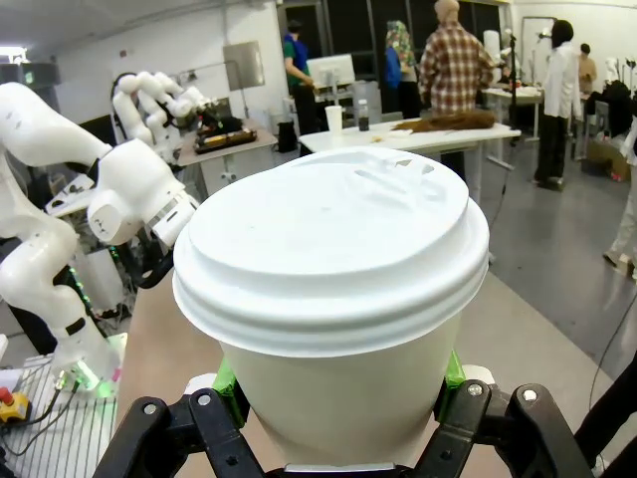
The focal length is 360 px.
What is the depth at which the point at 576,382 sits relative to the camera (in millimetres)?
1314

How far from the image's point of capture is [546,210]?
2.824 meters

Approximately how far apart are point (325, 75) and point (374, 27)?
77.83 inches

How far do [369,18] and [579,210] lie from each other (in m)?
4.850

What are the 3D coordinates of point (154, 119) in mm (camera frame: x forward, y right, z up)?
(2536, -1289, 1002)

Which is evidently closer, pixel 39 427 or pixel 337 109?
pixel 39 427

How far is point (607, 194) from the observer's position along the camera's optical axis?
2.939m

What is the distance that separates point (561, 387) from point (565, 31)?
3.082 metres

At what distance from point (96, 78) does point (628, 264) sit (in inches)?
285.41

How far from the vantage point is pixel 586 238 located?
236.3 centimetres

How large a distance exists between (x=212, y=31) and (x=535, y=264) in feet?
18.816

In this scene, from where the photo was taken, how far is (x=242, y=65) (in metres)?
5.546

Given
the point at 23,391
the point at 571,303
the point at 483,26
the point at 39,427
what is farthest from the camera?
the point at 483,26

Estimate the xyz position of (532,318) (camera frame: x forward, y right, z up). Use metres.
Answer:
(1.749, 1.191, -0.398)

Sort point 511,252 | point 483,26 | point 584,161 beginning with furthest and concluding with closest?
1. point 483,26
2. point 584,161
3. point 511,252

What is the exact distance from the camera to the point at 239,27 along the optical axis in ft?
17.159

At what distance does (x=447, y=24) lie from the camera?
79.38 inches

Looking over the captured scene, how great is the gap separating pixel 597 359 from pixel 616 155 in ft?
10.349

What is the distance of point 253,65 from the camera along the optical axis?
5603 mm

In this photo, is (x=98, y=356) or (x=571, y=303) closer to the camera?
(x=98, y=356)

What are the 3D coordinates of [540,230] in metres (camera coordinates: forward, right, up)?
(2.559, 1.799, 0.129)

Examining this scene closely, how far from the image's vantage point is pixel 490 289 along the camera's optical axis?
2.022m
